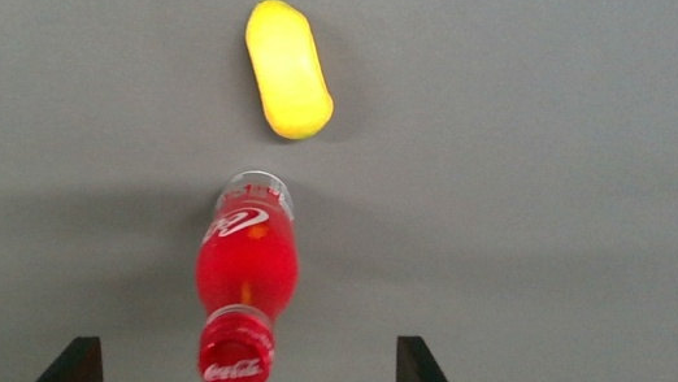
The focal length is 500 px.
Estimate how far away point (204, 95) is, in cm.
33.6
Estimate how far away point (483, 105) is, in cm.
34.3
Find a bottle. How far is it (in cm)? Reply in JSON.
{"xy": [247, 261], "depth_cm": 22.7}
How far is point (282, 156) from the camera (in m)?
0.349
